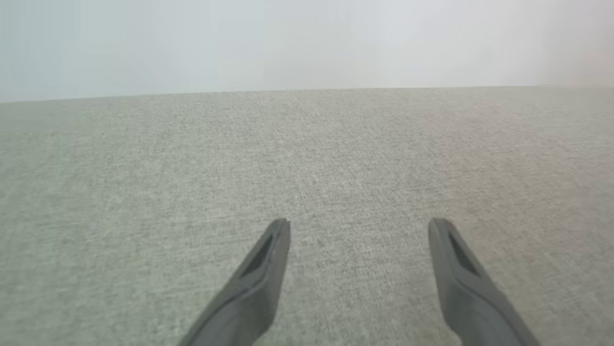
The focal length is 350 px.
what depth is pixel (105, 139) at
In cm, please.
20.3 cm

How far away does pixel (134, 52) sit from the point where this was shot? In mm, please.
436 mm

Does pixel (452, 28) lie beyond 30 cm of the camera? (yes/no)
yes

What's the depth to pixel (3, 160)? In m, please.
0.184 m

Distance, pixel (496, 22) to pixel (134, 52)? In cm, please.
48.8 cm

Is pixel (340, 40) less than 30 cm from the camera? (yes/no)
no

